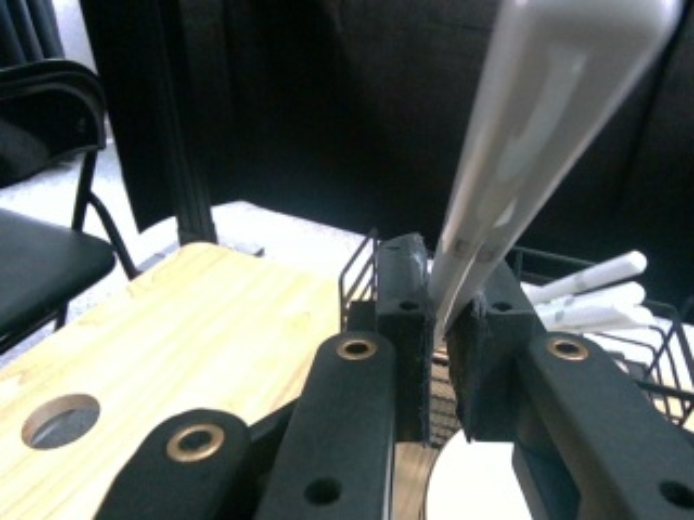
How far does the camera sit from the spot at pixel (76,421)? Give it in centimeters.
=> I'd say 36.7 centimeters.
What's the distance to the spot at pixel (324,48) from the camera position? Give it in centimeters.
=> About 123.7 centimeters from the camera.
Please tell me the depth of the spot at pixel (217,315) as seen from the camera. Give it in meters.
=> I'd say 0.471 meters.
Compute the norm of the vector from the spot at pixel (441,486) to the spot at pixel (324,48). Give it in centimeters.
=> 121.3 centimeters or so.
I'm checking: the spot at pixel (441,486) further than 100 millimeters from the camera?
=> Yes
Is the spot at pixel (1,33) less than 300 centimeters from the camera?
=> Yes
